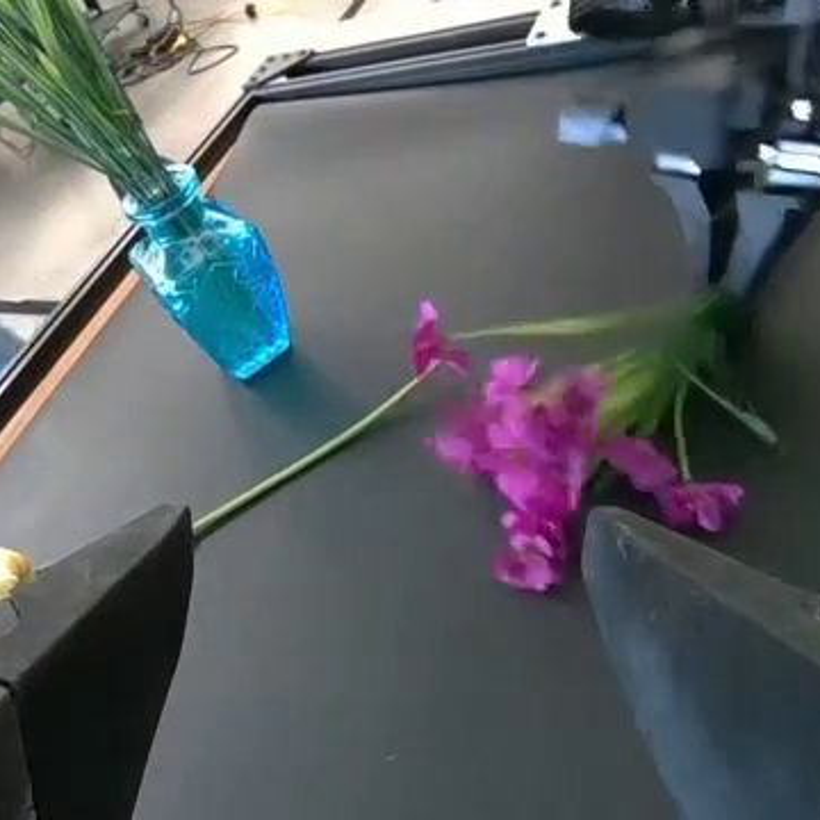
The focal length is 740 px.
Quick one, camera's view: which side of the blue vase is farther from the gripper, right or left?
left
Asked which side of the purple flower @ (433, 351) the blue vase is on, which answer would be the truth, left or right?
left
